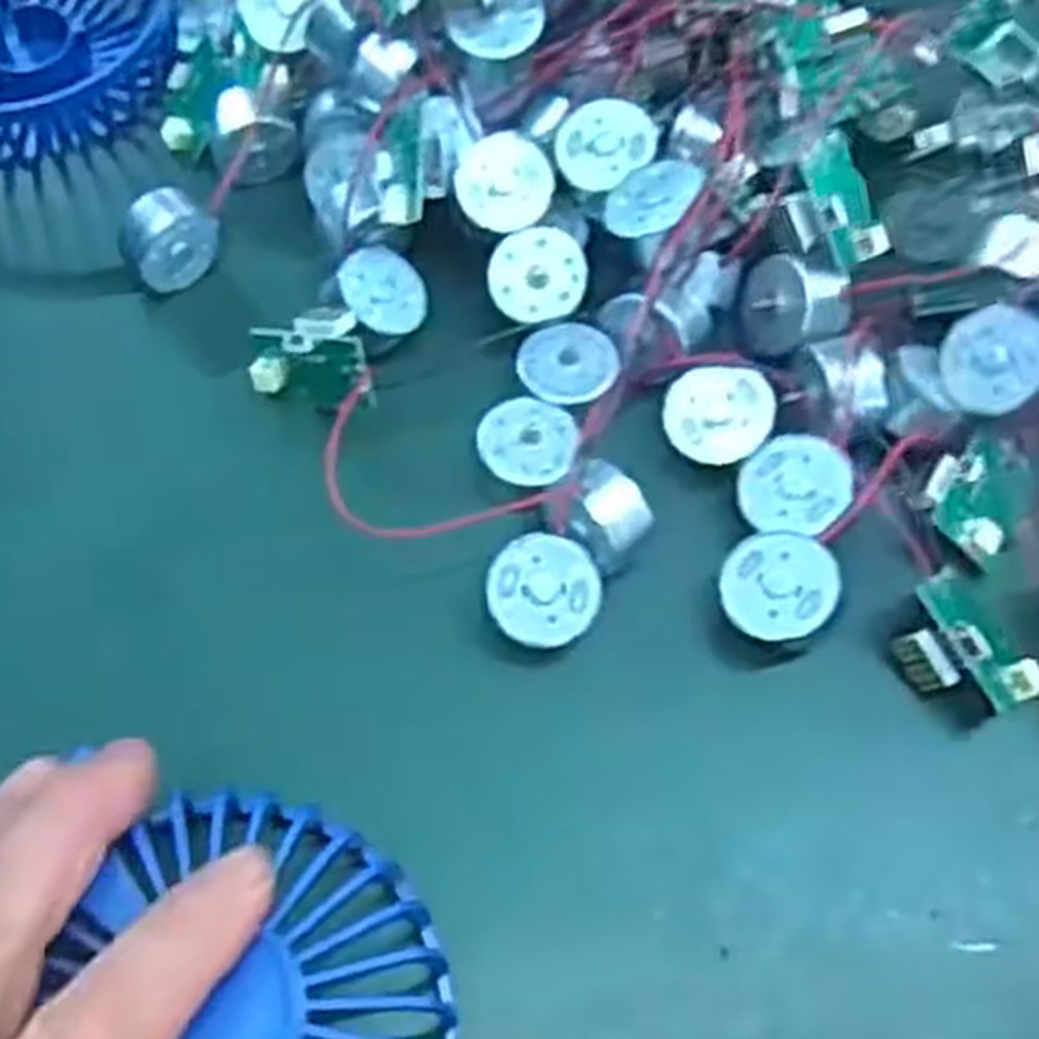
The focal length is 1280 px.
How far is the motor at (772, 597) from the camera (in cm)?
27.8
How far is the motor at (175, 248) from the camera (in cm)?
33.4
